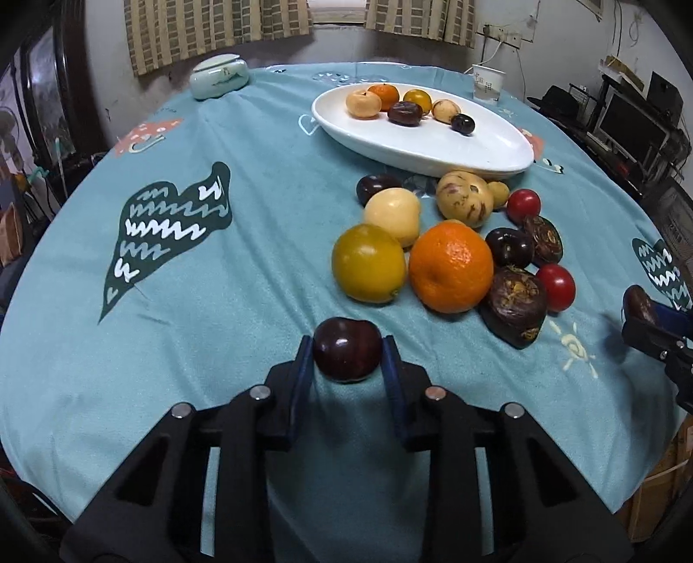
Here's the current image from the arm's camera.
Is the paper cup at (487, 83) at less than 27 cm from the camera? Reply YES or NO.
NO
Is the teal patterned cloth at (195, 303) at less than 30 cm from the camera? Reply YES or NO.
YES
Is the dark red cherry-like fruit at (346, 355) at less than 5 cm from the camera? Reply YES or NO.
NO
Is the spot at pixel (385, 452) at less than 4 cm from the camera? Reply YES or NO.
NO
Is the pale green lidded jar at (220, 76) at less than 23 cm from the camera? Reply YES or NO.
NO
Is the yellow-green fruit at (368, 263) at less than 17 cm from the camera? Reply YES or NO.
YES
